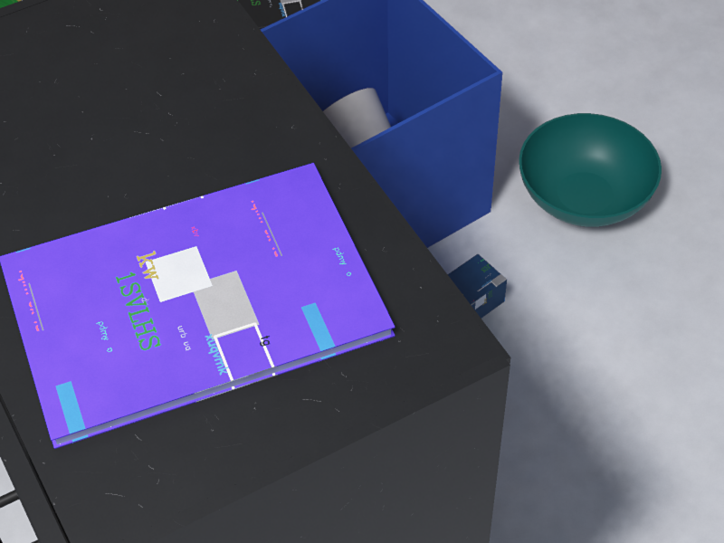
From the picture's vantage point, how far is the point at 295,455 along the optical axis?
778 mm

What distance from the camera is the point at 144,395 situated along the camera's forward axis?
79.4 centimetres

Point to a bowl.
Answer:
[589, 168]

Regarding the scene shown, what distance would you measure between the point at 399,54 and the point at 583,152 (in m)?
0.245

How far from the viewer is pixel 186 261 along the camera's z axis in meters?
0.854

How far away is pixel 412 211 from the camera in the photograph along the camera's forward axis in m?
1.456

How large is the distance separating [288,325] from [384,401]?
0.249 feet

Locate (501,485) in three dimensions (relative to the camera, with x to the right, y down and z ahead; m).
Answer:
(0.138, 0.211, 1.340)

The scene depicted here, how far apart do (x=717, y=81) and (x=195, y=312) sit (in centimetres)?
103.9

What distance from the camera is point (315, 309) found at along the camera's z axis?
829 millimetres

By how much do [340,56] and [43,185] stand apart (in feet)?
2.212

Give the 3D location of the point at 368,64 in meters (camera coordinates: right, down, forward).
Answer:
(0.008, -0.239, 1.569)

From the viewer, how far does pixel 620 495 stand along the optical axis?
1.331 metres

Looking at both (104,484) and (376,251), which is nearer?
(104,484)

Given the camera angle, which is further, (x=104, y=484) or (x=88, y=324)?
(x=88, y=324)

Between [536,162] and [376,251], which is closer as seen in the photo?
[376,251]

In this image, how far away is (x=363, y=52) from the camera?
1.549 m

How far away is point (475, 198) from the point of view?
151.7 centimetres
